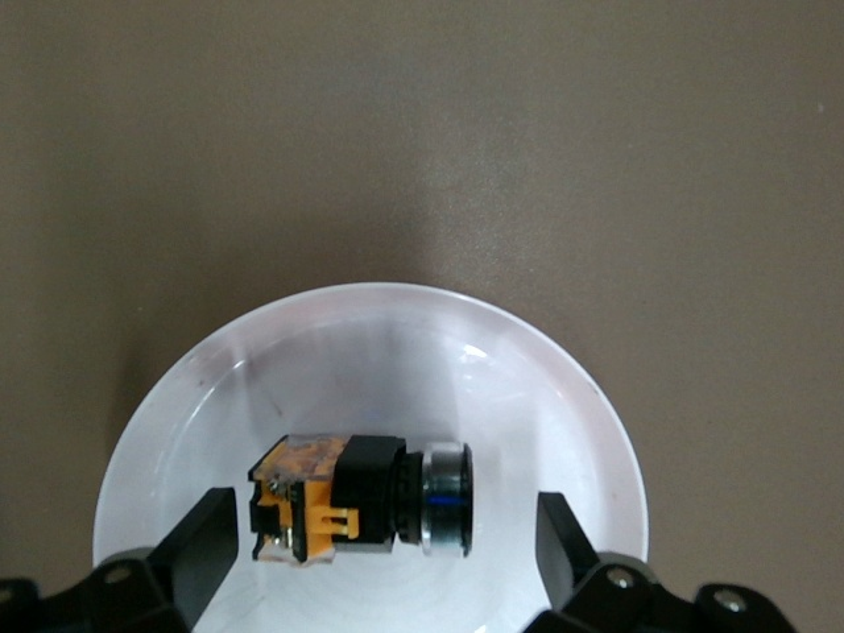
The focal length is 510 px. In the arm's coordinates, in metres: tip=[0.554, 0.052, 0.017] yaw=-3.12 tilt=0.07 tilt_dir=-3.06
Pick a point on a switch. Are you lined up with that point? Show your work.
Switch: at (363, 499)
Spot straight below the gripper: (391, 504)
Gap right in the picture ~ -0.008 m
Gap up in the picture ~ 0.009 m
Picture right, in the arm's axes = (cos(yaw), sin(yaw)) = (cos(-3.12), sin(-3.12)) = (-1.000, -0.022)
Picture up, in the arm's axes = (-sin(yaw), cos(yaw)) = (0.022, -1.000)
Move = gap right * picture right + gap up * picture up = -0.008 * (-1.000, -0.022) + 0.009 * (0.022, -1.000) = (0.008, -0.009) m
Goal = tip + move = (0.554, 0.052) + (0.008, -0.009) = (0.562, 0.043) m
Length of the move = sqrt(0.008**2 + (-0.009)**2) = 0.012 m
Lined up (within 0.02 m)? 0.012 < 0.02, so yes
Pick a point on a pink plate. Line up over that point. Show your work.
Pink plate: at (371, 358)
Spot straight below the gripper: (391, 504)
Gap right in the picture ~ -0.005 m
Gap up in the picture ~ 0.045 m
Picture right, in the arm's axes = (cos(yaw), sin(yaw)) = (cos(-3.12), sin(-3.12)) = (-1.000, -0.022)
Picture up, in the arm's axes = (-sin(yaw), cos(yaw)) = (0.022, -1.000)
Move = gap right * picture right + gap up * picture up = -0.005 * (-1.000, -0.022) + 0.045 * (0.022, -1.000) = (0.006, -0.045) m
Goal = tip + move = (0.554, 0.052) + (0.006, -0.045) = (0.560, 0.007) m
Length of the move = sqrt(0.006**2 + (-0.045)**2) = 0.045 m
Lined up before the move (within 0.02 m)? 0.045 >= 0.02, so no
